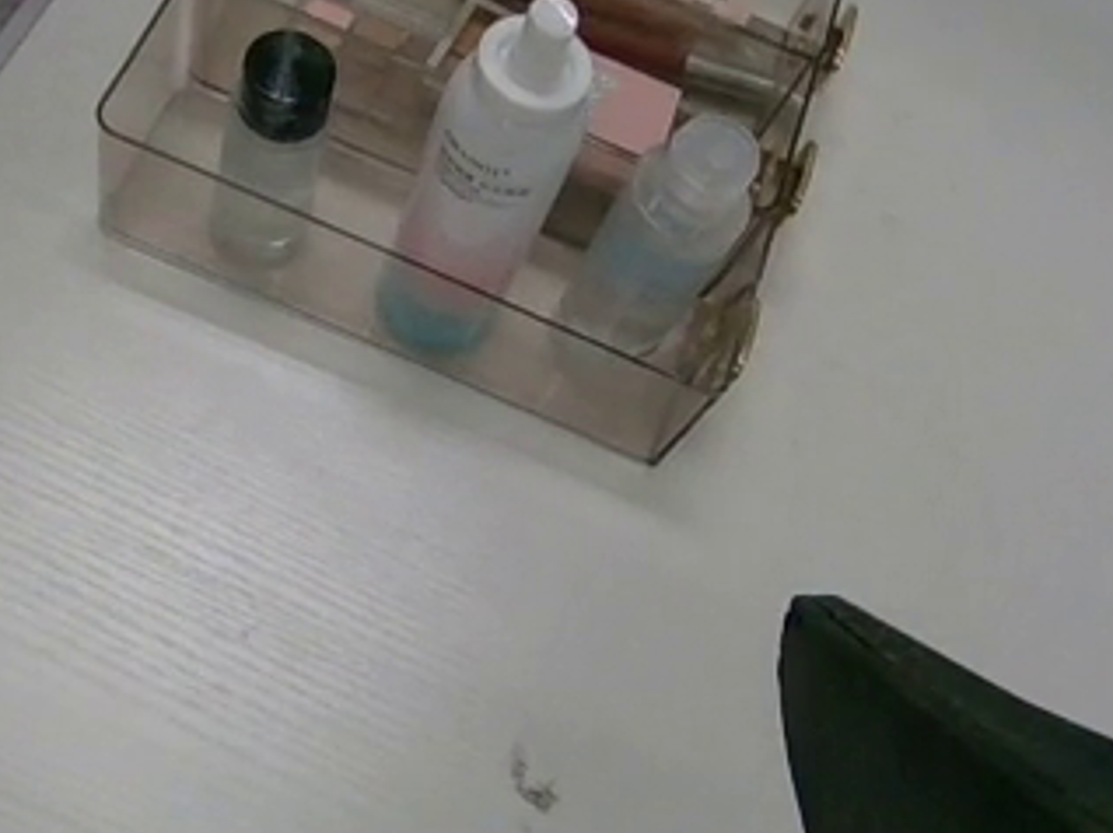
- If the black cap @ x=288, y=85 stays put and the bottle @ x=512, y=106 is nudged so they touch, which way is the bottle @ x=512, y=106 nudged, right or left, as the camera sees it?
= left
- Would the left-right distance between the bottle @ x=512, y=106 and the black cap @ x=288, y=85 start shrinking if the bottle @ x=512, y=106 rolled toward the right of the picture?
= no
